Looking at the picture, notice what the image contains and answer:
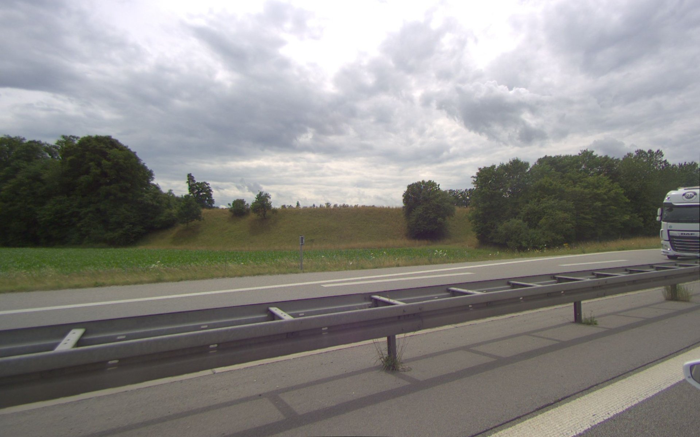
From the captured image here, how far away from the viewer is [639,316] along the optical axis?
6.18m

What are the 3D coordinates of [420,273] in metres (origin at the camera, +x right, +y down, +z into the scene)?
(2.28, 1.70, 12.06)

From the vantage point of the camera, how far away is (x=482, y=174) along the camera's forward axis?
63.5 meters

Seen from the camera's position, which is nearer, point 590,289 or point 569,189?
point 590,289

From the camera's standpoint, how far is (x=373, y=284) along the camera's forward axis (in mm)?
10041

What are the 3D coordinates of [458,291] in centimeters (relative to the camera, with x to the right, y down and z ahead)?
(147, 94, 498)

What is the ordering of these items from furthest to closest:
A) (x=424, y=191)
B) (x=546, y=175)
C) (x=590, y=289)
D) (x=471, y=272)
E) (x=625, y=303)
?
(x=424, y=191), (x=546, y=175), (x=471, y=272), (x=625, y=303), (x=590, y=289)

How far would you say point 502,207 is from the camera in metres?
62.7

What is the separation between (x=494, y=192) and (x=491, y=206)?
2.36 metres

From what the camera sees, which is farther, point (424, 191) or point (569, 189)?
point (424, 191)

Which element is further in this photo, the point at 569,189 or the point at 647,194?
the point at 647,194

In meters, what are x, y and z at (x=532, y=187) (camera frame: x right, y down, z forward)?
(32.41, -5.79, 64.68)

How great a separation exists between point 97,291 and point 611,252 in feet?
83.6

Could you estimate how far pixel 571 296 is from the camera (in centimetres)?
552

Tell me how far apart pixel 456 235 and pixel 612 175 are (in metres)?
29.6

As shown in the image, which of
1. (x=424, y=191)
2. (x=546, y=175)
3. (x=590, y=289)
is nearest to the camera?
(x=590, y=289)

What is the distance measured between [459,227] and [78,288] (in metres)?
76.6

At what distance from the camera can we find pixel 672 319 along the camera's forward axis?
5.79 metres

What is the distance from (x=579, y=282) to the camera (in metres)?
5.58

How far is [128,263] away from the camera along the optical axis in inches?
1192

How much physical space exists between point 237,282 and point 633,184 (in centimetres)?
7392

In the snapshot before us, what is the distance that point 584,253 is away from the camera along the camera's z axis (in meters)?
20.8

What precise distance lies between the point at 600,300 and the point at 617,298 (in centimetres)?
51
